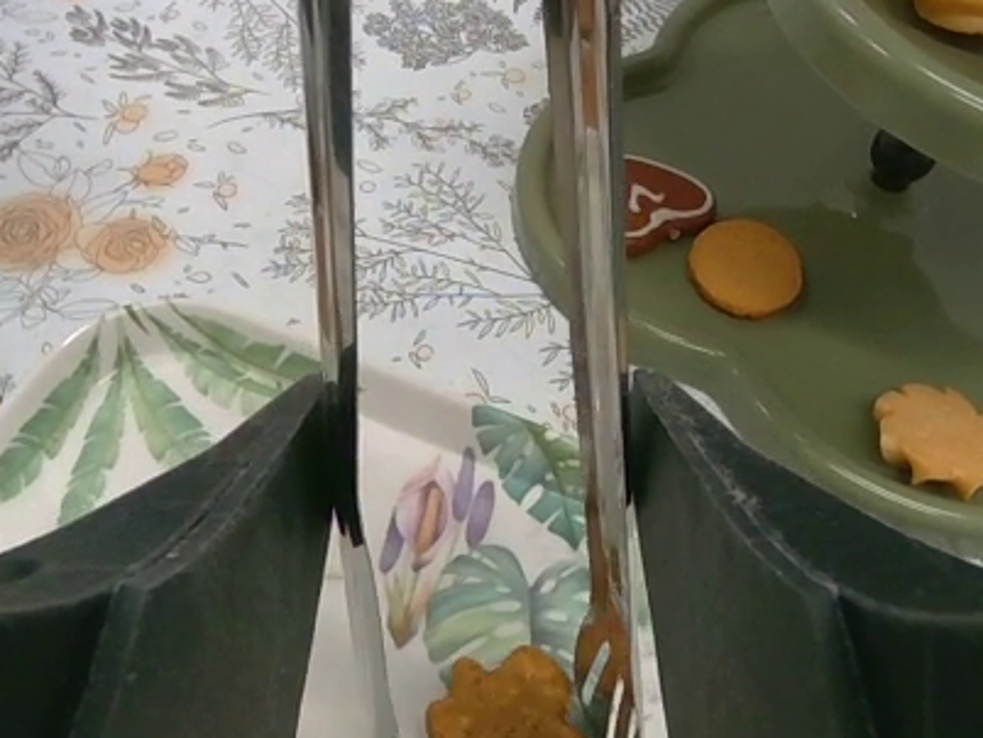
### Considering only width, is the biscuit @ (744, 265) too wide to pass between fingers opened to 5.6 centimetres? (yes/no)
no

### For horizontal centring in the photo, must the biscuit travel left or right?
left

